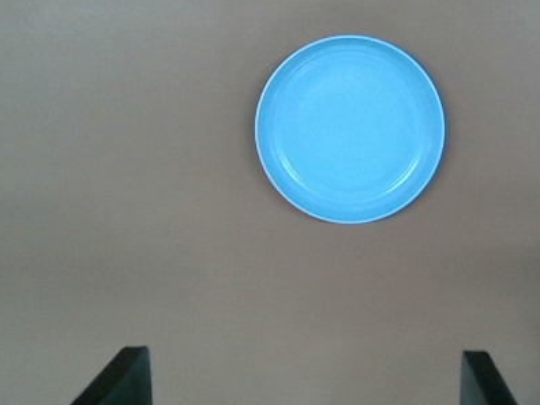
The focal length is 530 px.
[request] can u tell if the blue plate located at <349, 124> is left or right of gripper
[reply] right
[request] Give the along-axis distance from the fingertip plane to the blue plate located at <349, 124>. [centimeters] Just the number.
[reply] 41.0
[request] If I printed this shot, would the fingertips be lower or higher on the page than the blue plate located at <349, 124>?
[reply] lower
